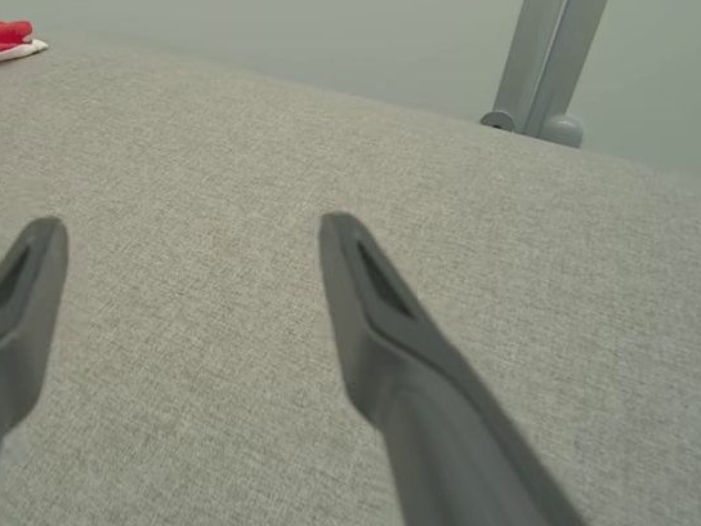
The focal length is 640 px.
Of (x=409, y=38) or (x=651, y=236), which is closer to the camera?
(x=651, y=236)

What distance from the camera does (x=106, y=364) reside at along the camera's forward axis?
0.731 ft

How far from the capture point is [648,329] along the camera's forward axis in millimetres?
282

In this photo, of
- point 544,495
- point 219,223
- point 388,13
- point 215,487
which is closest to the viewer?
point 544,495

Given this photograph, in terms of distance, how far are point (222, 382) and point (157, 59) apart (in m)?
0.294

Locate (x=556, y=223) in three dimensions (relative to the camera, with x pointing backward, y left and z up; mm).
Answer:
(-327, -91, 20)

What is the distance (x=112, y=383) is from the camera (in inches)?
8.59

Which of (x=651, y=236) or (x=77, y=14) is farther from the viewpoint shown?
(x=77, y=14)

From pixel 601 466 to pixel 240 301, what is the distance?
0.129 m

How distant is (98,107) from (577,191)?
10.48 inches

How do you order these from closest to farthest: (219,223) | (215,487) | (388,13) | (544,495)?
(544,495) → (215,487) → (219,223) → (388,13)

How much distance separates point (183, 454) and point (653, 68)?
54.0 centimetres

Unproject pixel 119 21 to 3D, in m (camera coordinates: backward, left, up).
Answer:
(-0.695, 0.269, 0.289)

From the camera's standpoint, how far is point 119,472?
19.7cm

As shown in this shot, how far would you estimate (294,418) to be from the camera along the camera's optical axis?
22.3 centimetres

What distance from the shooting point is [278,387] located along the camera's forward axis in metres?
0.231

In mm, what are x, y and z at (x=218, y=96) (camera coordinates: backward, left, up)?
(-396, 82, 107)

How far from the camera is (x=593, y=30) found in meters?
0.592

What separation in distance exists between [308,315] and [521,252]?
10.4 cm

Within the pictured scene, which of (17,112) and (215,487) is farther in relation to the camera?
(17,112)

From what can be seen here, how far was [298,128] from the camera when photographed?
372 mm

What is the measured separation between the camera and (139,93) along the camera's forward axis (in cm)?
38.4

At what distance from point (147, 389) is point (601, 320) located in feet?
0.575
